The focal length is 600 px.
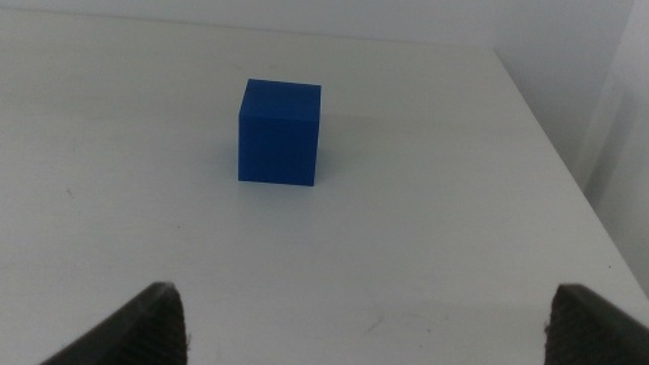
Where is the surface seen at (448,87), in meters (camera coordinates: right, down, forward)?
(0.117, -0.089, 0.561)

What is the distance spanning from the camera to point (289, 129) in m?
0.387

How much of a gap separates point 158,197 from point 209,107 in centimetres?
12.0

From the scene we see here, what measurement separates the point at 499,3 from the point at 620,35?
14.2 centimetres

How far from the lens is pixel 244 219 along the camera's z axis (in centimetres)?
37.3

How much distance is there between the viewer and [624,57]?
25.05 inches

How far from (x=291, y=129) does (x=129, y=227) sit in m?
0.115

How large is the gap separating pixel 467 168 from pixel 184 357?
1.191ft

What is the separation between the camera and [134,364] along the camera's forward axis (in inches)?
3.64

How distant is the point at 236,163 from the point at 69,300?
14.8 centimetres

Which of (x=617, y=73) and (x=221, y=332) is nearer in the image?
(x=221, y=332)

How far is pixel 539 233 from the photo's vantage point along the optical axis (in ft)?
1.305

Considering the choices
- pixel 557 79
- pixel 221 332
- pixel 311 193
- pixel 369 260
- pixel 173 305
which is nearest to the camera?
pixel 173 305

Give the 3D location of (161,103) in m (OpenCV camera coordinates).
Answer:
(-0.127, -0.062, 0.471)

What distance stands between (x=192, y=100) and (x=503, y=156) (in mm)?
251

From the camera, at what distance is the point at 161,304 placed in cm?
10.4

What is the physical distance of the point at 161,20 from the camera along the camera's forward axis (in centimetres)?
61.7

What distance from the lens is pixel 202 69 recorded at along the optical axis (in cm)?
52.5

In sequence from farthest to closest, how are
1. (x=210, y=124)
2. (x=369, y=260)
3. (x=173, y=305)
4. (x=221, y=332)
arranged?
(x=210, y=124) → (x=369, y=260) → (x=221, y=332) → (x=173, y=305)

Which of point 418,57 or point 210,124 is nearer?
point 210,124

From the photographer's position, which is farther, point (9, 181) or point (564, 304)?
point (9, 181)

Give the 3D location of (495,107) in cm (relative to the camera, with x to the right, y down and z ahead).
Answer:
(15.5, -6.8, 54.1)

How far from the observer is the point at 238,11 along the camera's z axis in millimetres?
623
